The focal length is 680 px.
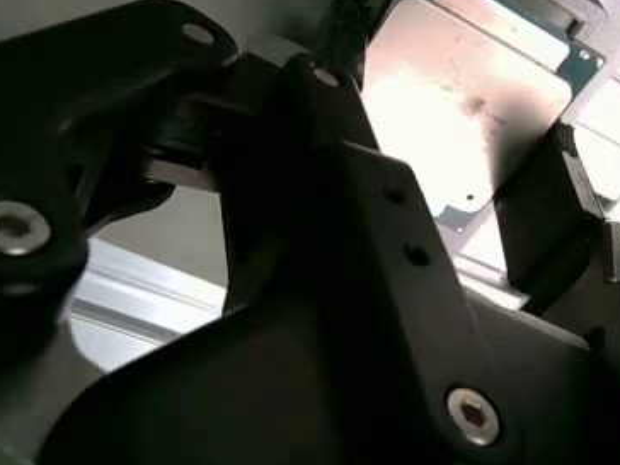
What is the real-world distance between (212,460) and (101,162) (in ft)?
0.172

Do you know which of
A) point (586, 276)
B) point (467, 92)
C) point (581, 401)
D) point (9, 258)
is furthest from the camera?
point (467, 92)

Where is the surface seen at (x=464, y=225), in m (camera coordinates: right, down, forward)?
(0.037, -0.002, 0.161)

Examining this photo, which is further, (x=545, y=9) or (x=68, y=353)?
(x=545, y=9)

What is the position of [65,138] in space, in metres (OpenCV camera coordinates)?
(-0.028, -0.011, 0.083)

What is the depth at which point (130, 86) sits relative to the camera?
3.70 inches

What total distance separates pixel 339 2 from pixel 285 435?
100mm

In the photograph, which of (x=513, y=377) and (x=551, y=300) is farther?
(x=551, y=300)

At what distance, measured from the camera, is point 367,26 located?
0.443ft

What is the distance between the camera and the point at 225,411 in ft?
0.218

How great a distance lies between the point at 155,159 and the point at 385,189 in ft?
0.122

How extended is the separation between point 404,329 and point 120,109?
5.0 cm

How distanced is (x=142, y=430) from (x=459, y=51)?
0.100m

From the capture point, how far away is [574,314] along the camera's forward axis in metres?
0.113

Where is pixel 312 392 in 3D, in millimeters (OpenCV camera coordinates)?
(0, 17, 72)

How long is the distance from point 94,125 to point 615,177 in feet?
0.509

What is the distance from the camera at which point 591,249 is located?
0.122 meters

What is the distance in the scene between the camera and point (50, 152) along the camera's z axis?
77 mm

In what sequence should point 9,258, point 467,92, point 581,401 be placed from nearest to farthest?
point 9,258
point 581,401
point 467,92

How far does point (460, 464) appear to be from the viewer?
6.1 centimetres

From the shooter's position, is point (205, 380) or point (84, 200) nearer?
point (205, 380)

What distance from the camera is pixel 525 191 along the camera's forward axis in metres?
0.148

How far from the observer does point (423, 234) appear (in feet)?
0.289
